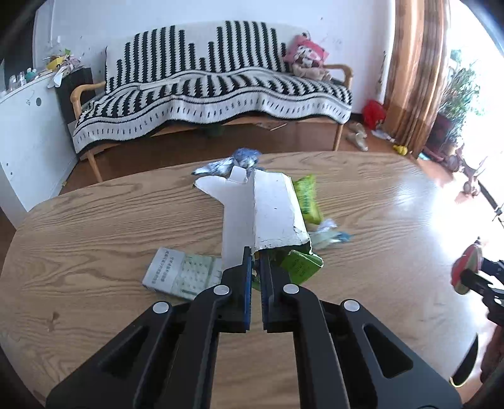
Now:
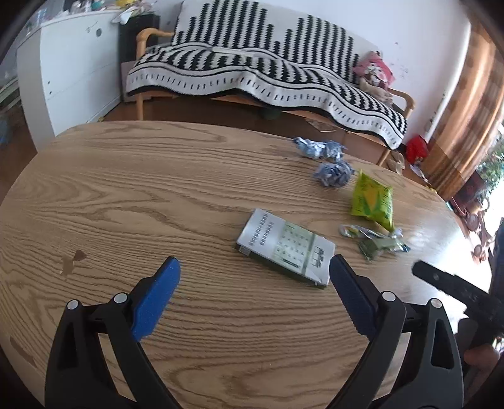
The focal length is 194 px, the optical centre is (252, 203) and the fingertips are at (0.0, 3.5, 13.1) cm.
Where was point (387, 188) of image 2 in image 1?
[300, 180]
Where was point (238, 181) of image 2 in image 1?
[151, 224]
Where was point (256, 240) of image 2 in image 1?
[157, 278]
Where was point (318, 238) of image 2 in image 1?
[218, 261]
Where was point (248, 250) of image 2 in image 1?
[152, 288]
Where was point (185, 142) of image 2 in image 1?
[109, 200]
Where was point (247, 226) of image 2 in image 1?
[150, 266]
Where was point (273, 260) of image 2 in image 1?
[173, 293]
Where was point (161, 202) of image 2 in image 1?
[95, 261]
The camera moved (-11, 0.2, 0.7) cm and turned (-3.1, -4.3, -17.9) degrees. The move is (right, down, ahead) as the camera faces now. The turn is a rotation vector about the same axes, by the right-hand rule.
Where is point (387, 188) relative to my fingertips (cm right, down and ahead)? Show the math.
Same point in image 1: (300, 180)
Lens distortion: too large to triangulate
Estimated depth ≈ 23.0 cm
Right of the camera ≈ 19.4 cm
Down from the camera ≈ -2.2 cm
From the fingertips = (right, down, depth) − fingertips = (19.4, -2.2, 23.0) − (0.0, 3.5, 13.1) = (19.4, -5.7, 9.9) cm
Would the fingertips close on that exact spot? no
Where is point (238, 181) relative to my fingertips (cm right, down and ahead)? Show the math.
Same point in image 1: (151, 224)
Lens distortion: too large to triangulate
Estimated depth ≈ 25.2 cm
Right of the camera = (x − centre x) × depth ÷ focal length = (238 − 252) × 25.2 ÷ 194 = -1.8 cm
Down from the camera = (y − centre y) × depth ÷ focal length = (181 − 203) × 25.2 ÷ 194 = -2.9 cm
From the fingertips = (right, down, depth) − fingertips = (-1.8, -2.9, 25.2) − (0.0, 3.5, 13.1) = (-1.8, -6.4, 12.1) cm
Would the fingertips close on that exact spot? no
